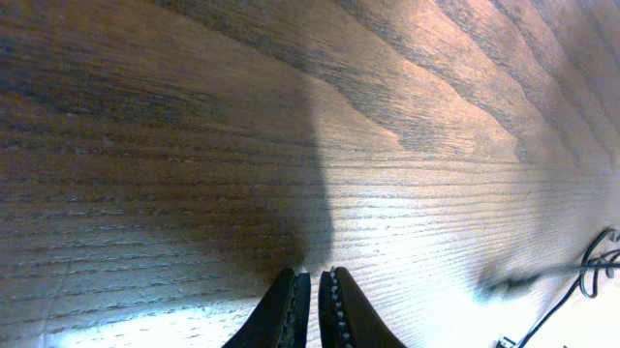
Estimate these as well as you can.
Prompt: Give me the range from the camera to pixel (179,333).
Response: 0.082 meters

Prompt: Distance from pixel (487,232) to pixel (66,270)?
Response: 0.180 meters

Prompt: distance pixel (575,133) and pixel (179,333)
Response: 0.218 meters

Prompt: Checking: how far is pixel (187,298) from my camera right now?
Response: 0.078 meters

